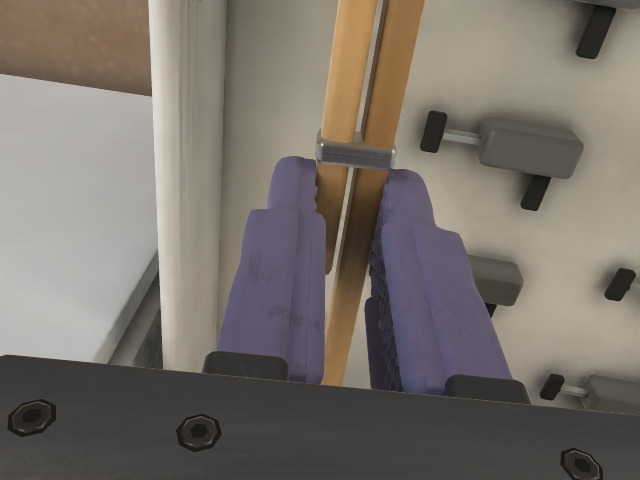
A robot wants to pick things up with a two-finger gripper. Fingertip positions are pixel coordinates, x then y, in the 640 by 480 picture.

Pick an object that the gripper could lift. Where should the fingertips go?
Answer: [[483, 175], [509, 97]]

